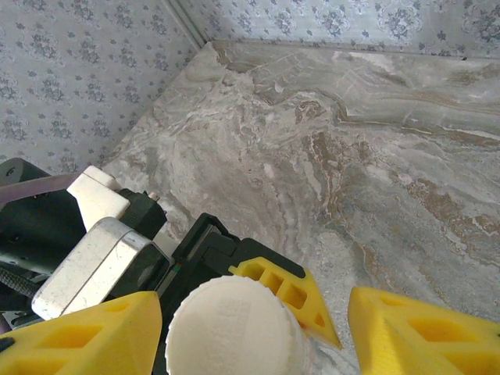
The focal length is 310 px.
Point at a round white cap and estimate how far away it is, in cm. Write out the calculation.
Location: (231, 328)
Edges: (170, 325), (298, 325)
Size in pixels = 298 - 170 = 128 px
Physical size ≈ 3.9 cm
Depth = focal length * physical size / size in pixels = 310 * 3.9 / 128 = 9.4 cm
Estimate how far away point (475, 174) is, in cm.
32.1
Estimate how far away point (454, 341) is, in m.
0.07
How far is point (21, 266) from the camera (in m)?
0.18
